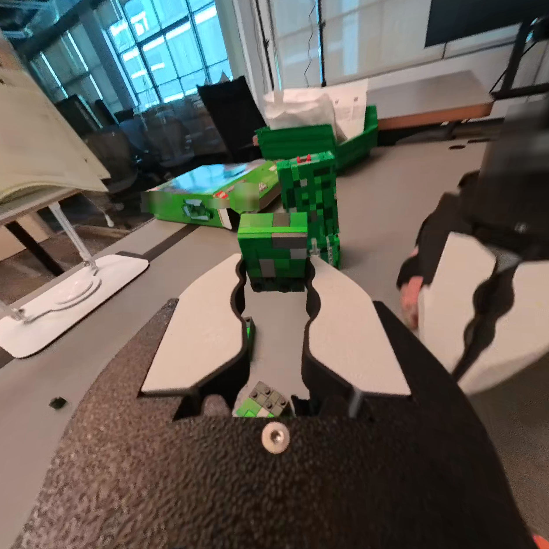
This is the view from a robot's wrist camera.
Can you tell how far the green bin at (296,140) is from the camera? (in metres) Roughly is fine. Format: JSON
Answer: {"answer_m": 0.6}
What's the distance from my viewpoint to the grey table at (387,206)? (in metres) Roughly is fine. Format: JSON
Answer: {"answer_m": 0.4}
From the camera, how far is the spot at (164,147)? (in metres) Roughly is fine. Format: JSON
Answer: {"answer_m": 3.3}
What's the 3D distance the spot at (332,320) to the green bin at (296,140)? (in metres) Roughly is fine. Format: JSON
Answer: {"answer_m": 0.7}
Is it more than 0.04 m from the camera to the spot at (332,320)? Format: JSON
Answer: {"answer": true}
